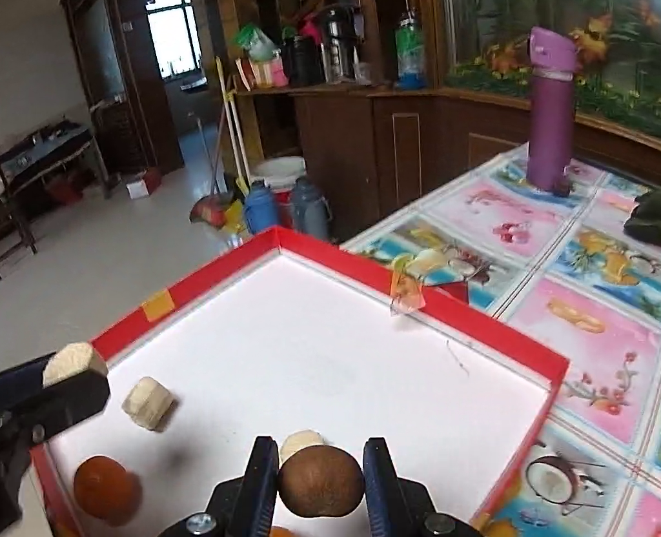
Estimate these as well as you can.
**Question:** Is the purple bottle at (551, 110) set back farther from the camera than the round brown fruit at (320, 482)? Return a boolean.
**Answer:** True

**Question:** Estimate the camera's range to the surface at (102, 279).
**Answer:** 1918 mm

**Question:** Give me the depth of the colourful fruit-print cloth at (648, 361).
**Answer:** 224 mm

**Question:** what depth is the surface at (125, 119) at
**Answer:** 3256 mm

**Question:** Which of the surface at (184, 24) or the surface at (67, 81) is the shorter distance from the camera?
**Answer:** The surface at (67, 81)

**Question:** Can you tell me which is farther away, the surface at (130, 237) or the surface at (374, 369)?
**Answer:** The surface at (130, 237)

**Question:** What's the z-distance of the surface at (310, 469) from the camera?
**Answer:** 101 mm

